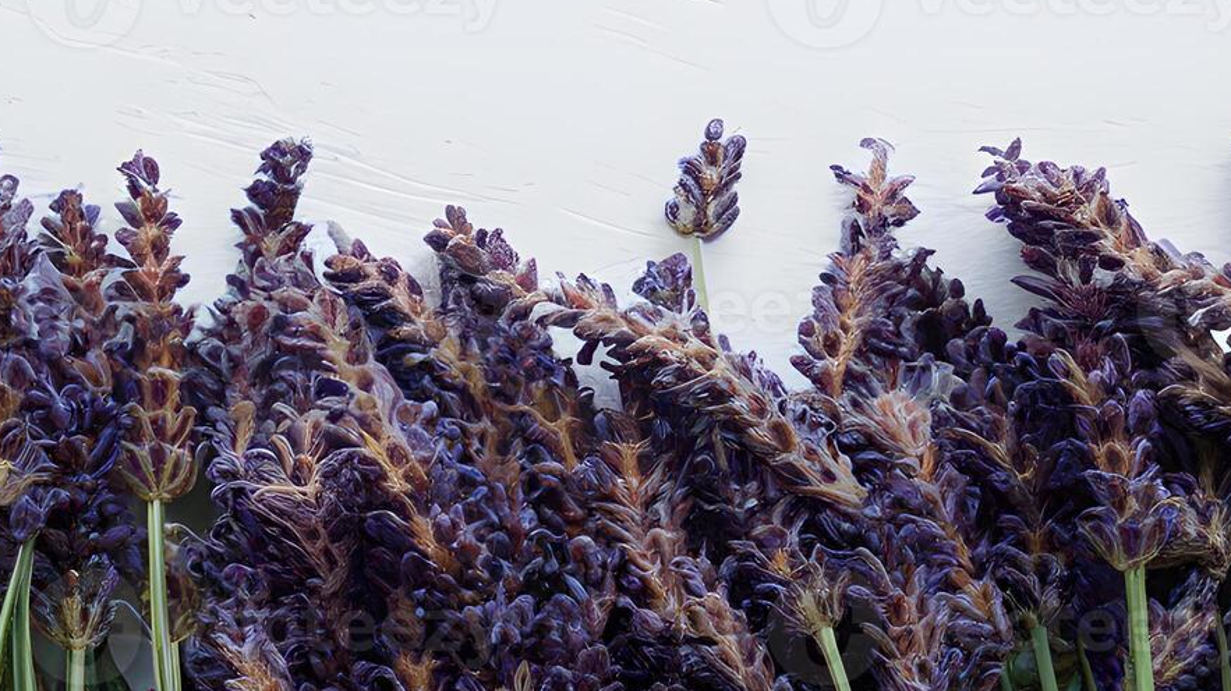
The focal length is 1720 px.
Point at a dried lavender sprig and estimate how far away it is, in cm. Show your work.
Position in the image: (708, 197)
Opposite edges: (699, 305), (720, 121)
Span in pixels = √((720 - 699)² + (305 - 121)²) = 185 px
True span ≈ 3.0 cm
Distance = focal length × true span / span in pixels = 1720 × 3.0 / 185 = 27.9 cm
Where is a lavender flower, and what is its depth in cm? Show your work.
Position in the image: (154, 340)
Opposite edges: (144, 156), (162, 500)
Span in pixels = √((162 - 144)² + (500 - 156)²) = 344 px
True span ≈ 5.1 cm
Distance = focal length × true span / span in pixels = 1720 × 5.1 / 344 = 25.5 cm
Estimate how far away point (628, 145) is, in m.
0.287
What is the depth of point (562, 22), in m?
0.289
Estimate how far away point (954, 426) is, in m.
0.256
